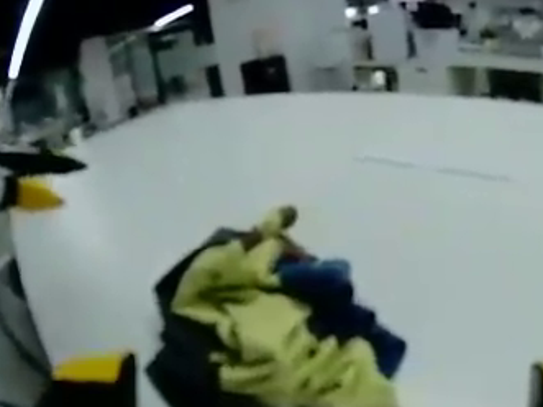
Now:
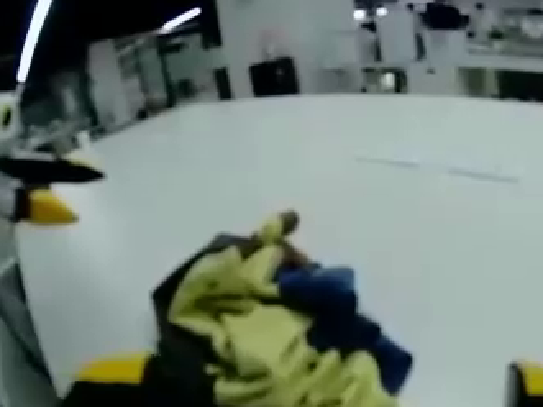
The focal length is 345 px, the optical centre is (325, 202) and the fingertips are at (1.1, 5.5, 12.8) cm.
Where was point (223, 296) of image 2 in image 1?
[227, 286]
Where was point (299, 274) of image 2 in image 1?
[299, 266]
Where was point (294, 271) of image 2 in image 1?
[294, 263]
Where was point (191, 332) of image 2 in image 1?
[196, 321]
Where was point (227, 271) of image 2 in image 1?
[230, 263]
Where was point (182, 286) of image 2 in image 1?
[186, 278]
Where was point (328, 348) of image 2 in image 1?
[327, 335]
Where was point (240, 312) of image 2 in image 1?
[244, 302]
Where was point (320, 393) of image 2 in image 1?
[320, 377]
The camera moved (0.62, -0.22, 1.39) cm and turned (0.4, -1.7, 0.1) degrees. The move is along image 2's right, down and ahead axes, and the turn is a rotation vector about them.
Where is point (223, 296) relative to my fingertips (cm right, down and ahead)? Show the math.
In image 1: (227, 286)
Lens distortion: small
Corrected for the turn = (227, 286) rotated by (-0.4, 1.7, -0.1) degrees = (238, 288)
Disparity in x = 238 - 223 = 15 px
Pixels from centre = 238 - 325 = -87 px
Depth = (focal length * move right - pixels from centre * move ahead) / disparity = (345 * 0.62 - (-87) * 1.39) / 15 = (213.9 - (-120.93)) / 15 = 334.83 / 15 = 22.3 cm
Right of the camera ~ -7.0 cm
Down from the camera ~ 6.4 cm
From the fingertips = (right, down, depth) - fingertips = (-7.0, 6.4, 22.3) - (1.1, 5.5, 12.8) = (-8.1, 0.9, 9.5) cm
Would the fingertips close on that exact spot? no
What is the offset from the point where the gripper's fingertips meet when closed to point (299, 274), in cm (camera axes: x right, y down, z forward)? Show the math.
In image 1: (299, 266)
Lens distortion: small
Corrected for the turn = (299, 266) rotated by (-0.4, 1.7, -0.1) degrees = (309, 268)
Disparity in x = 309 - 299 = 10 px
Pixels from centre = 309 - 325 = -16 px
Depth = (focal length * move right - pixels from centre * move ahead) / disparity = (345 * 0.62 - (-16) * 1.39) / 10 = (213.9 - (-22.24)) / 10 = 236.14 / 10 = 23.6 cm
Right of the camera ~ -1.8 cm
Down from the camera ~ 5.1 cm
From the fingertips = (right, down, depth) - fingertips = (-1.8, 5.1, 23.6) - (1.1, 5.5, 12.8) = (-2.9, -0.4, 10.8) cm
Would the fingertips close on that exact spot? no
